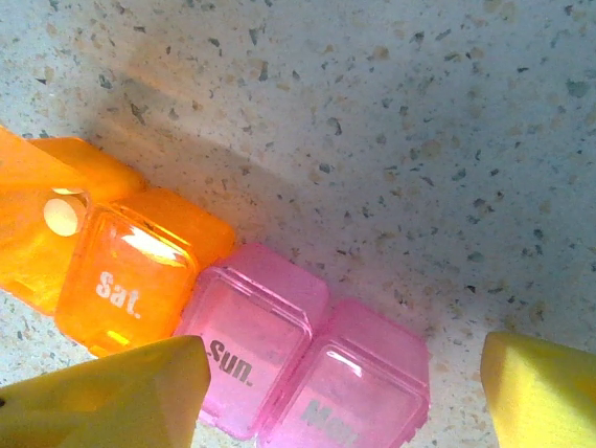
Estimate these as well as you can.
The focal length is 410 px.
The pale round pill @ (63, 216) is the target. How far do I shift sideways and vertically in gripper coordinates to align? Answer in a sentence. It's 7.2 cm to the left and 2.3 cm up in the gripper's frame.
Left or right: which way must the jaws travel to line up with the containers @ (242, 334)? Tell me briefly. Confirmed: left.
